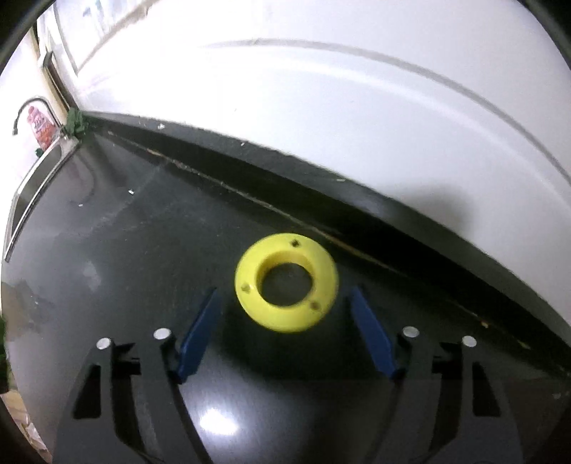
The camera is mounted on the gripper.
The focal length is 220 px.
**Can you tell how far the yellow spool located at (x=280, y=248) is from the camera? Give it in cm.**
12.9 cm

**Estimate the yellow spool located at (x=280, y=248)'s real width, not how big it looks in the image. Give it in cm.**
5.8 cm

